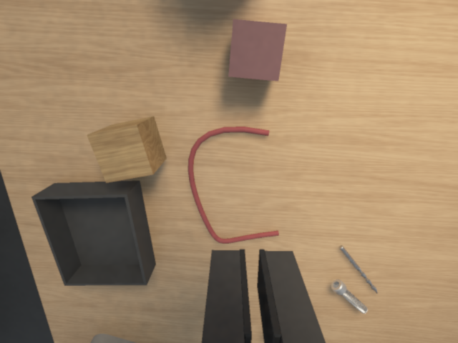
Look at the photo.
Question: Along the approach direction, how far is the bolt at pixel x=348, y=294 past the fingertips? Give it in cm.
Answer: It's 9.7 cm.

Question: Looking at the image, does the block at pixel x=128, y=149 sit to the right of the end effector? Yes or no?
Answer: No

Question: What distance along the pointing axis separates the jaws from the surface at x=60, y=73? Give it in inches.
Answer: The surface at x=60, y=73 is 4.4 in ahead.

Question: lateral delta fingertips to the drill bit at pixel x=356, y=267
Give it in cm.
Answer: 10.9 cm to the right, approximately.

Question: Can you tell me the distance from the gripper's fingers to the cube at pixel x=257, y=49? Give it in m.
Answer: The cube at pixel x=257, y=49 is 0.120 m away.

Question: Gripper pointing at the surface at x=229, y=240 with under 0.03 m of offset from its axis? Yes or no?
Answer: No

